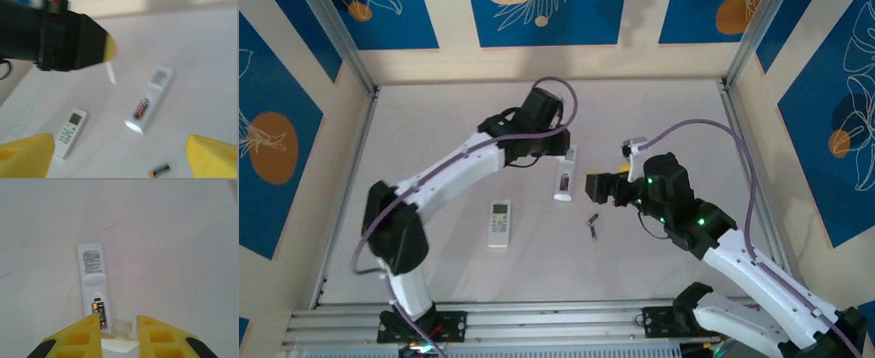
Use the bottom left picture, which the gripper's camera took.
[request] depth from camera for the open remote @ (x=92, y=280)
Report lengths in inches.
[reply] About 10 in.
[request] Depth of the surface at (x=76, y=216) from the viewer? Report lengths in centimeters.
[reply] It's roughly 30 cm from the lens.
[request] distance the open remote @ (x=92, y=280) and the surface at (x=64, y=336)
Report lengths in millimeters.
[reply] 199 mm
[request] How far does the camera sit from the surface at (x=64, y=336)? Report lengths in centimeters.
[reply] The depth is 7 cm.
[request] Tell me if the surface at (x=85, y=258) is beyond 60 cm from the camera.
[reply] no
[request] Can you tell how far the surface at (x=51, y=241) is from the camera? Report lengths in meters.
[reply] Estimated at 0.27 m.
